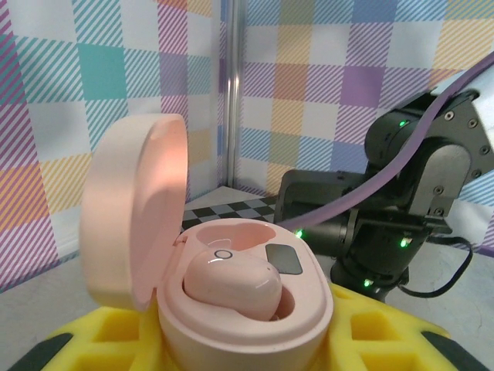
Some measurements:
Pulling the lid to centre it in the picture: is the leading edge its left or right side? right
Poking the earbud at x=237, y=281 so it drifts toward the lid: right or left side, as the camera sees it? right
